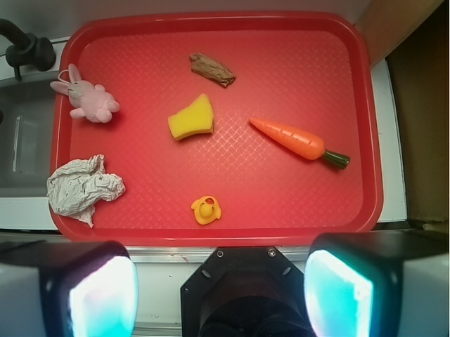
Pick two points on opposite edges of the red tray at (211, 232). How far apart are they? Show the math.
Physical size: about 45.7 cm
Opposite edges: (54, 131), (376, 127)
Size in pixels = sqrt((376 - 54)^2 + (131 - 127)^2) = 322 px
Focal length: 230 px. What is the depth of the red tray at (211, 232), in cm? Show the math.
Distance from the camera = focal length * physical size / size in pixels = 230 * 45.7 / 322 = 32.6 cm
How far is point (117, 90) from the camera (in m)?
0.341
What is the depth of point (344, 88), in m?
0.332
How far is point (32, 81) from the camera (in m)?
0.365
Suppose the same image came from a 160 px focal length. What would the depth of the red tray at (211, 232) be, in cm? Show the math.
Distance from the camera = focal length * physical size / size in pixels = 160 * 45.7 / 322 = 22.7 cm
